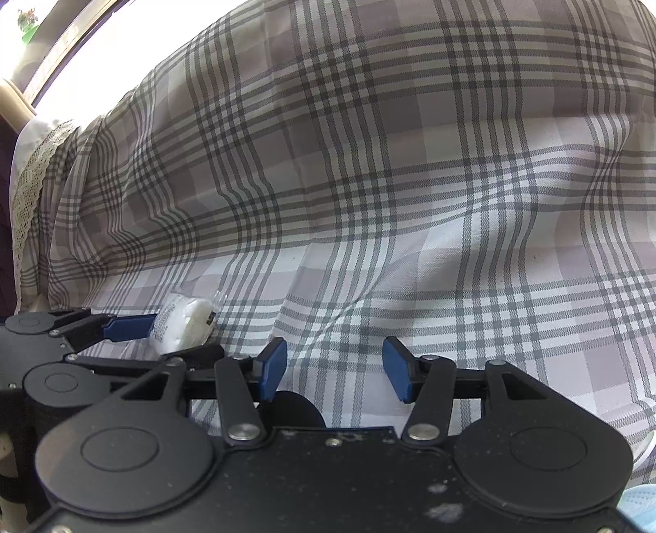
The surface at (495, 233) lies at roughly 16.1cm from the camera.
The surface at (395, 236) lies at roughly 20.7cm from the camera.
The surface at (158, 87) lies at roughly 21.2cm from the camera.
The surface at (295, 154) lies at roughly 21.5cm from the camera.
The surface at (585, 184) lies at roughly 14.8cm from the camera.
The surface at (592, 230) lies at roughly 15.8cm from the camera.
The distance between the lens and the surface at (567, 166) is 14.6cm.
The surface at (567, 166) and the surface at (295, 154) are 19.2cm apart.
